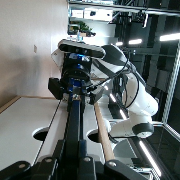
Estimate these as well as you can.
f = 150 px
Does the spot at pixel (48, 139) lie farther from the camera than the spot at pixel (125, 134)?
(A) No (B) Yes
A
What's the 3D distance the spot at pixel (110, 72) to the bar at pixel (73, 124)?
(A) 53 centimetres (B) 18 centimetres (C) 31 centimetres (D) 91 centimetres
C
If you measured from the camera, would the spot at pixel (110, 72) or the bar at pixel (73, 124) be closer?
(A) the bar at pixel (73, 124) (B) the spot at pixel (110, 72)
A
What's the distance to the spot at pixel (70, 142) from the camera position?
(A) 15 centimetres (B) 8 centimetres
A
